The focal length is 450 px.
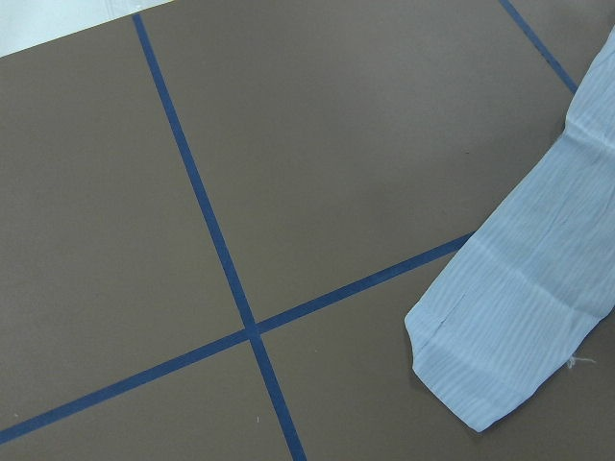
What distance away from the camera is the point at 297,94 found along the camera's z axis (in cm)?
47.3

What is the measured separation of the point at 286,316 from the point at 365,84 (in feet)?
0.850

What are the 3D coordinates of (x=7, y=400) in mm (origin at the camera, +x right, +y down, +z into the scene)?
(-248, 139, 366)

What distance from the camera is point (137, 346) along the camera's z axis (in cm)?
38.1

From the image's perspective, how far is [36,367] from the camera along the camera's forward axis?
1.233 feet

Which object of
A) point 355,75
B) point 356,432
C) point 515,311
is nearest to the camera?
point 356,432

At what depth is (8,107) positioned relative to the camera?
475mm

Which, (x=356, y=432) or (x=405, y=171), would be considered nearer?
(x=356, y=432)

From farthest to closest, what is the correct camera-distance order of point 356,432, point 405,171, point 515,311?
point 405,171
point 515,311
point 356,432

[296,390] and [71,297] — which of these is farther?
[71,297]

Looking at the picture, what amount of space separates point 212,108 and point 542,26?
380mm

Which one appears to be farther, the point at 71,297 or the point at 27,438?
the point at 71,297

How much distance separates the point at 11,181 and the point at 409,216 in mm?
392

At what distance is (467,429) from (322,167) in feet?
0.860

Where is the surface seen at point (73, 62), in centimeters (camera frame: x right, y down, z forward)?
(-26.0, -18.9, 49.5)

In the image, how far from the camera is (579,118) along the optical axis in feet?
1.484

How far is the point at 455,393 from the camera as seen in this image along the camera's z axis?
36.0 cm

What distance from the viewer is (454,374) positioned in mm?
365

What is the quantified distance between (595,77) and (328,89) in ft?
0.931

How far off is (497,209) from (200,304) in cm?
28.6

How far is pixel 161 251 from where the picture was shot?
0.412 m

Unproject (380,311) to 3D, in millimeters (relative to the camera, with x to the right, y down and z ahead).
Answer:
(63, 68, 388)

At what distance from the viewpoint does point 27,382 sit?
14.62 inches
